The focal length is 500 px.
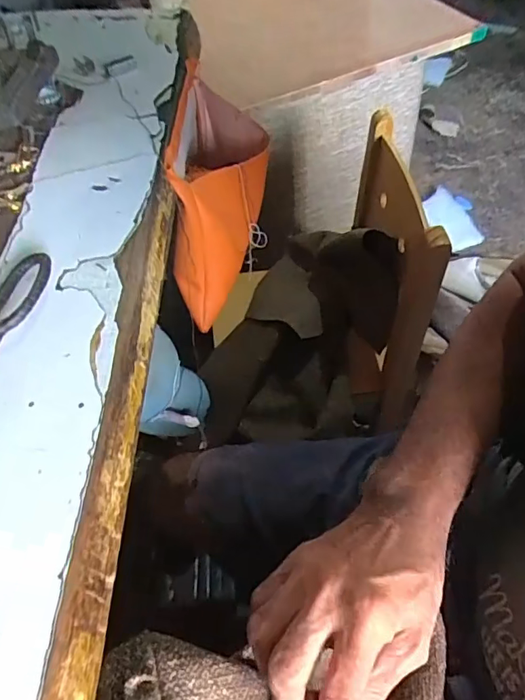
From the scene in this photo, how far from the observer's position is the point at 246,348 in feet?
2.619

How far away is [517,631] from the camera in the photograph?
30.2 centimetres

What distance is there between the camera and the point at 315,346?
74.8cm

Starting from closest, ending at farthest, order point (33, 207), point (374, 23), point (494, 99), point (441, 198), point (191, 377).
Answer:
1. point (33, 207)
2. point (191, 377)
3. point (374, 23)
4. point (441, 198)
5. point (494, 99)

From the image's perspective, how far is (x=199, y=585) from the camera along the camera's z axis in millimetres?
858

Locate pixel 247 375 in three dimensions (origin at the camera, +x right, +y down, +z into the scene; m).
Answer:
(-0.024, 0.040, 0.783)

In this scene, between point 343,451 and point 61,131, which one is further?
point 343,451

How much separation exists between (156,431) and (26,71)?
1.105 feet

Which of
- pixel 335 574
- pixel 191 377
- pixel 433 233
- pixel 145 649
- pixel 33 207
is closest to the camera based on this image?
pixel 335 574

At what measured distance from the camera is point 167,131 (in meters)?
0.433

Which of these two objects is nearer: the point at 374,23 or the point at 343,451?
the point at 343,451

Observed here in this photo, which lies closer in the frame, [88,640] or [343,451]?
[88,640]

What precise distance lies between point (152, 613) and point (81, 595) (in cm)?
62.9

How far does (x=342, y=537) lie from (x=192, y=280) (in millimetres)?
305

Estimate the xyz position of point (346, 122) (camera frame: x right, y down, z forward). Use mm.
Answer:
(159, -428, 936)

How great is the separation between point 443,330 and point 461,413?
2.304 feet

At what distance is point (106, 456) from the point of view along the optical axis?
0.868ft

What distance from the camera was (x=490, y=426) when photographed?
1.120 ft

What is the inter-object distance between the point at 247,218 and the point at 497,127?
1605 mm

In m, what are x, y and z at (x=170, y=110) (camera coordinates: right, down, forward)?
(-0.083, -0.217, 0.451)

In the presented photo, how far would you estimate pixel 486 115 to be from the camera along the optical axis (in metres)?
1.763

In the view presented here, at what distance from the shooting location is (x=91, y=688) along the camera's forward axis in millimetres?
221

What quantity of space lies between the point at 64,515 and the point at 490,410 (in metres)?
0.278
